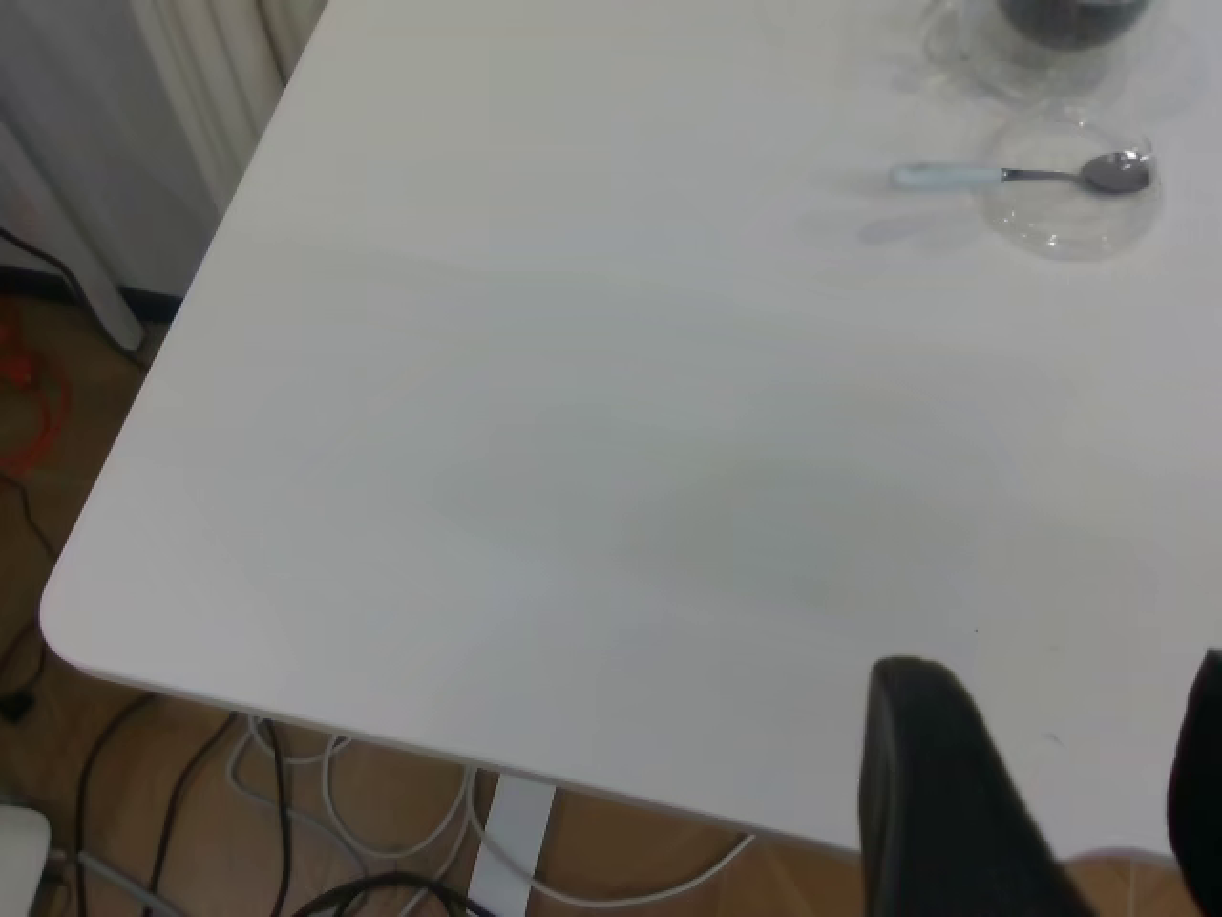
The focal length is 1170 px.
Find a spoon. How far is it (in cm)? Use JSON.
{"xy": [1114, 172], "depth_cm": 57.7}
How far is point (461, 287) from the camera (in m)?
0.564
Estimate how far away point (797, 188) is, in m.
0.582
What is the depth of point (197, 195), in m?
1.188
